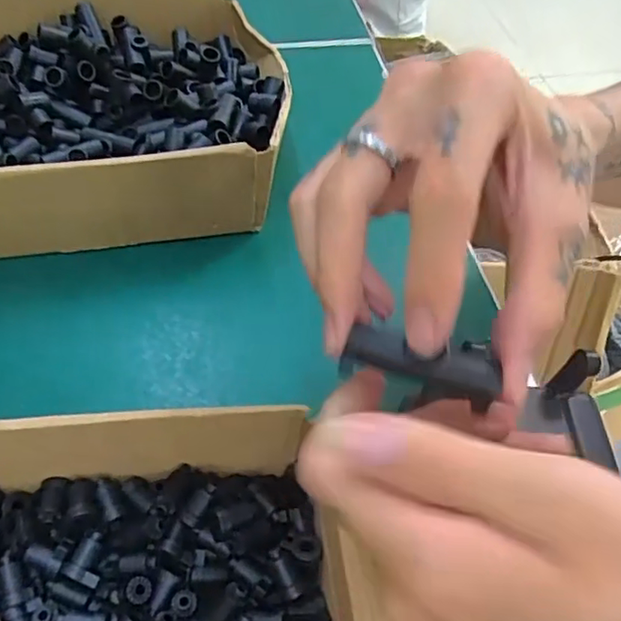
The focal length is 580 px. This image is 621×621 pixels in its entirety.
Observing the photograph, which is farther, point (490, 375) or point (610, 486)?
point (490, 375)

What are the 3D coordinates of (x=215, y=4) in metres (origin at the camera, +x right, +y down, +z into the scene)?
(-0.075, -0.240, 0.451)

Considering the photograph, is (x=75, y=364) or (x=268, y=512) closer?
(x=268, y=512)

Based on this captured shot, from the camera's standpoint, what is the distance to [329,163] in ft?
0.64

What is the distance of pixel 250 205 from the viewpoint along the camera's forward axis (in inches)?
14.35

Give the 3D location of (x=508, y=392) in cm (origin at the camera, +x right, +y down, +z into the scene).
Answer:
(6.1, 2.5, 18.2)

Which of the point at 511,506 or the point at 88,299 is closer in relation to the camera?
the point at 511,506

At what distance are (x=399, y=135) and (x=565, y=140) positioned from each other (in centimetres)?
5.7

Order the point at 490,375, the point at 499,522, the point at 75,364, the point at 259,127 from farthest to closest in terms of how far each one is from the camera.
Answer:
the point at 259,127 → the point at 75,364 → the point at 490,375 → the point at 499,522

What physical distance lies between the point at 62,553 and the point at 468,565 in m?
0.17

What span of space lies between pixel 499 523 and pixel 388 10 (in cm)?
122.9

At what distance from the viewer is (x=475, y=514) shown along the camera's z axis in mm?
151

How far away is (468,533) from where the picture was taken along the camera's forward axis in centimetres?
14.9

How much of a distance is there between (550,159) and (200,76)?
31.2 centimetres

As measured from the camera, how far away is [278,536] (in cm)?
24.8

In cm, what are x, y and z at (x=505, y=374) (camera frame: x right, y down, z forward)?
(6.0, 2.0, 18.4)

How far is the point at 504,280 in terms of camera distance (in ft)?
0.63

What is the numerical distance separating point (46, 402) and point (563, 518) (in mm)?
262

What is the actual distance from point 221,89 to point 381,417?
31.0 cm

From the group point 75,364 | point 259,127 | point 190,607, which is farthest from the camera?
point 259,127

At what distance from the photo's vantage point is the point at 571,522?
5.72 inches

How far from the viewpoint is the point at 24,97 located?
14.76 inches

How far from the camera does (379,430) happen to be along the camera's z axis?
162 millimetres
